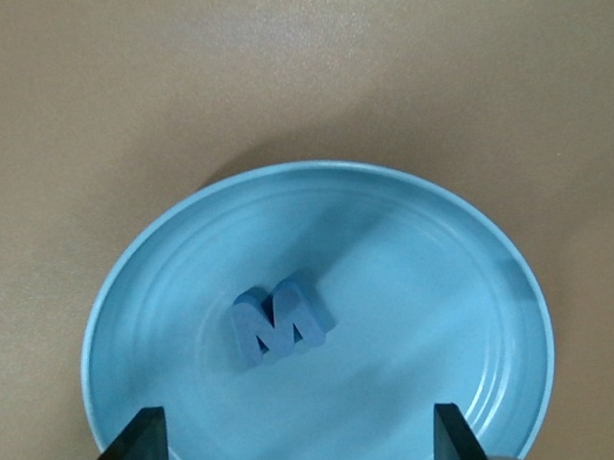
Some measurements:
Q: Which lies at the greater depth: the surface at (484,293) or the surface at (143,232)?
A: The surface at (484,293) is more distant.
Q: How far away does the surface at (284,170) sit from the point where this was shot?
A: Somewhere near 6.4 in.
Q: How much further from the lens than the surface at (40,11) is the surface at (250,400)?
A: About 1.6 in further away.
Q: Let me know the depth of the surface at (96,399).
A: Its depth is about 7.5 in.
